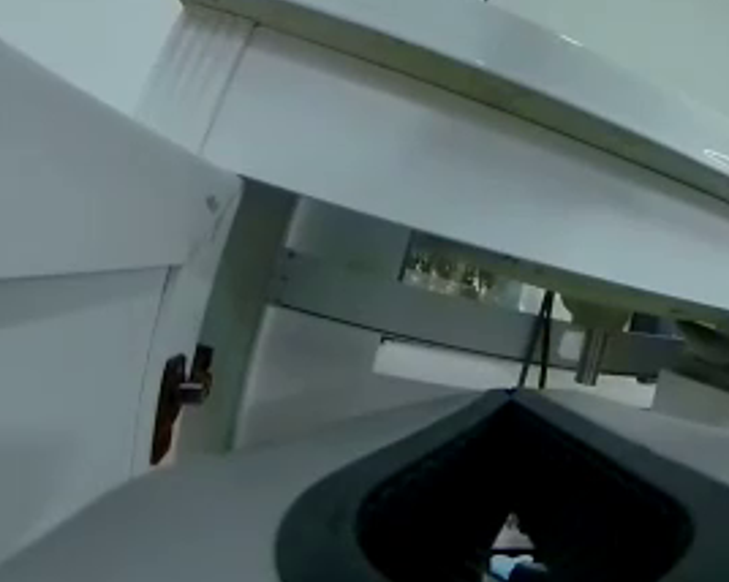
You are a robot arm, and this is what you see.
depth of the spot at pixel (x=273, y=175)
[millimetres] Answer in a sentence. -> The depth is 242 mm.
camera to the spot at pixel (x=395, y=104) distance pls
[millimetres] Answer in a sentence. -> I'd estimate 236 mm.
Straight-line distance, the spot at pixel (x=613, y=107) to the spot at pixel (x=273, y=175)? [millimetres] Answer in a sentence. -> It's about 212 mm.
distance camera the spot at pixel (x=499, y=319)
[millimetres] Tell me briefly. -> 686 mm.
